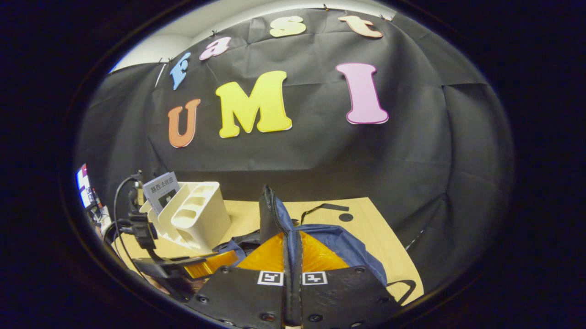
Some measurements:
Which has more distance from the camera: the spot at pixel <178, 151> or the spot at pixel <258, 161>? Answer: The spot at pixel <178, 151>.
Depth to the black strap at <336, 208>, please. A rough figure will do. Write numbers in words. Answer: Six hundred two millimetres.
Can you estimate how far the spot at pixel <182, 239> is from the black strap at <336, 208>? A rough figure will do. Write numbers in words. Answer: Six hundred thirty-seven millimetres.
Looking at this photo, would you say the spot at pixel <373, 231> is nearer to the camera than the spot at pixel <193, 178>? Answer: Yes.
please estimate depth for the spot at pixel <296, 168>
A rough figure will do. Write numbers in words. Answer: Five hundred ninety-six millimetres.
Checking: how far is the spot at pixel <182, 239> from my camera right now? A rough figure will do. Write numbers in words. Answer: Three hundred ninety-nine millimetres.
